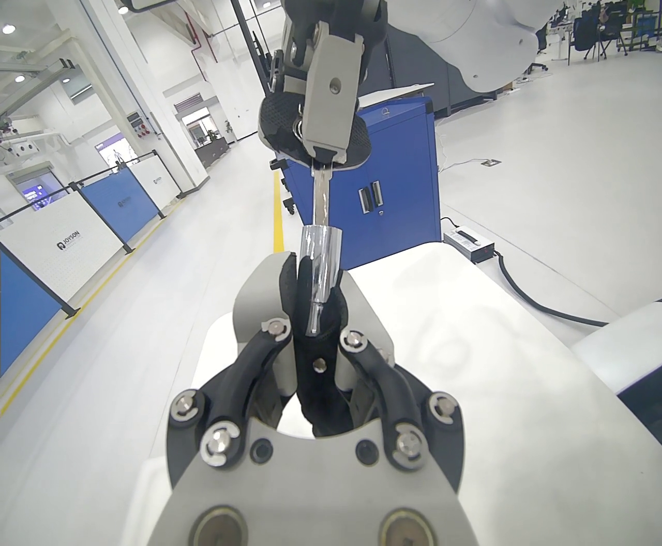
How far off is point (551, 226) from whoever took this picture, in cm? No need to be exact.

134 cm from the camera.

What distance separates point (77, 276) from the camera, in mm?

About 2906 mm from the camera.

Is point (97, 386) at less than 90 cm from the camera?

No.

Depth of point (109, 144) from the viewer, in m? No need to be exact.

About 4.79 m from the camera.

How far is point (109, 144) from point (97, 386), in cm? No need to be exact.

549 cm or so.

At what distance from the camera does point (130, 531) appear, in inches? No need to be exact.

That's 10 in.

